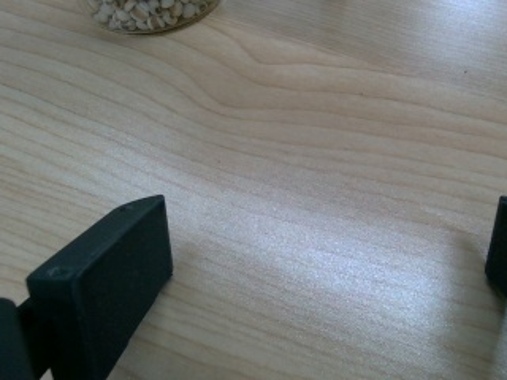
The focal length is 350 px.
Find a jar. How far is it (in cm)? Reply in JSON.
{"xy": [129, 16], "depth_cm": 13.6}
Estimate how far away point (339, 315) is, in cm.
9.3
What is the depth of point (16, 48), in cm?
14.1
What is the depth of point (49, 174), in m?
0.113
